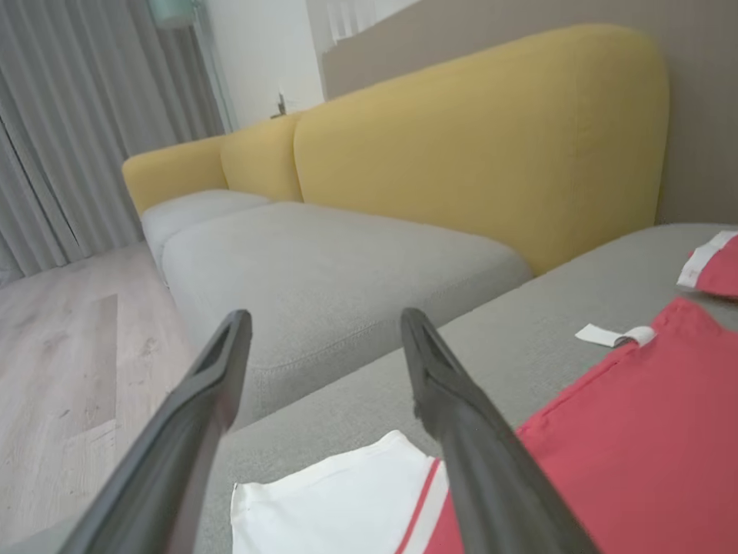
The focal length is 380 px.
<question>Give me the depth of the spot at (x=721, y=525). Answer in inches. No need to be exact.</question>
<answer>7 inches, roughly.</answer>
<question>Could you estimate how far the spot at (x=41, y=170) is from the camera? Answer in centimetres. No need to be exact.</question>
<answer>253 centimetres.</answer>
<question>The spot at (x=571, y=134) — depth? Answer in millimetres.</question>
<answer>Its depth is about 641 millimetres.</answer>
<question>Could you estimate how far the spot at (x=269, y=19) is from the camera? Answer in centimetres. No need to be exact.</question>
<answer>Depth: 189 centimetres.</answer>
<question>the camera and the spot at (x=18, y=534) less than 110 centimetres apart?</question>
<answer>Yes</answer>
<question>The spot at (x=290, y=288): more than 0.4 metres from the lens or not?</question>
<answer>Yes</answer>
